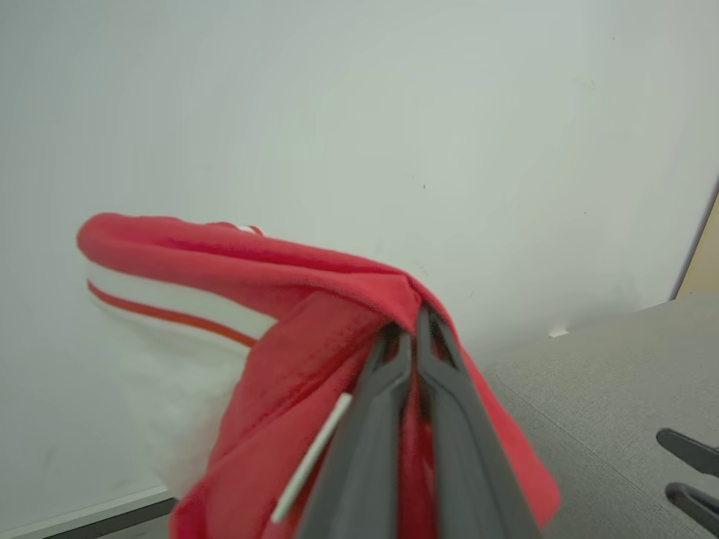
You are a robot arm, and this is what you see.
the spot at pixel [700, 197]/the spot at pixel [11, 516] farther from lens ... spot at pixel [700, 197]
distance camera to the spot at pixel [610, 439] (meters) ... 0.450
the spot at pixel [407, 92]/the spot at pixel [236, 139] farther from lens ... spot at pixel [407, 92]
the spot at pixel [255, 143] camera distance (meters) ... 0.536
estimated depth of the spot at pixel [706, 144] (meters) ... 1.118
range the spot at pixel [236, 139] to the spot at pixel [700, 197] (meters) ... 1.638
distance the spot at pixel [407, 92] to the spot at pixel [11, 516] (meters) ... 0.887
